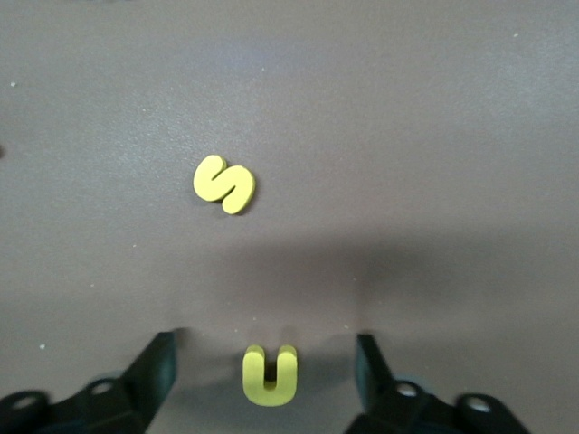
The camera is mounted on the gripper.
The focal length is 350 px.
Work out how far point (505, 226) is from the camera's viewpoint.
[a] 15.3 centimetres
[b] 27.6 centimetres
a
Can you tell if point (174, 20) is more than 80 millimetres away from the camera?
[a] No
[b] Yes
b
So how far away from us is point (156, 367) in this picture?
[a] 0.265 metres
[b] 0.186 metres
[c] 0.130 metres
c
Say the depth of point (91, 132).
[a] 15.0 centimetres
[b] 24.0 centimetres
a
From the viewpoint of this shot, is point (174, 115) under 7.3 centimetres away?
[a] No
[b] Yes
a
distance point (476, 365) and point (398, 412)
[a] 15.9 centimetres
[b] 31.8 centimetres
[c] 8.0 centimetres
c
